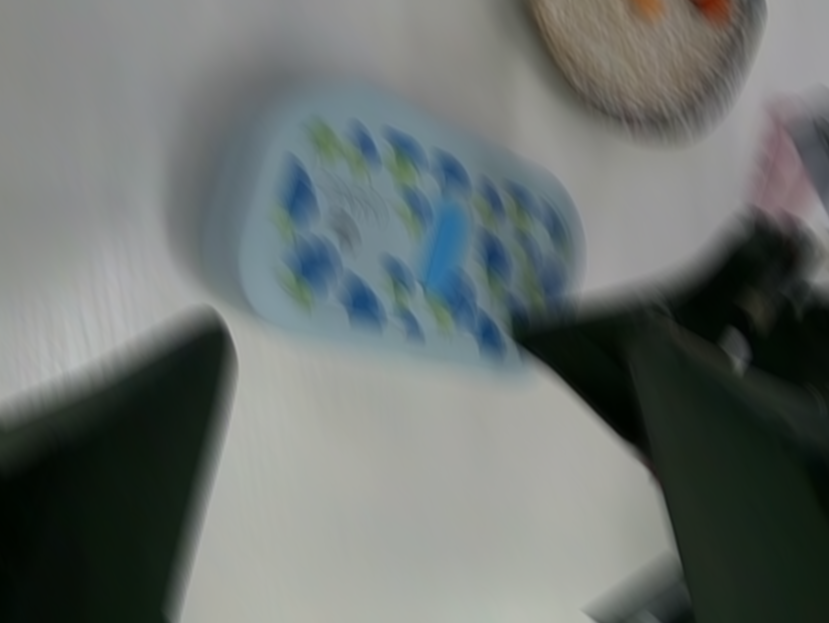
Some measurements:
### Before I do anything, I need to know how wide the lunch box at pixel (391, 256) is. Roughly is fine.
The real-world width of the lunch box at pixel (391, 256) is close to 0.10 meters.

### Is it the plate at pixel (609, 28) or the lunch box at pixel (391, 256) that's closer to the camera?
Of the plate at pixel (609, 28) and the lunch box at pixel (391, 256), the camera is closer to the lunch box.

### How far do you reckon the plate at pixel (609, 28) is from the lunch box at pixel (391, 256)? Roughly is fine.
The direct distance between the plate at pixel (609, 28) and the lunch box at pixel (391, 256) works out to 0.23 meters.

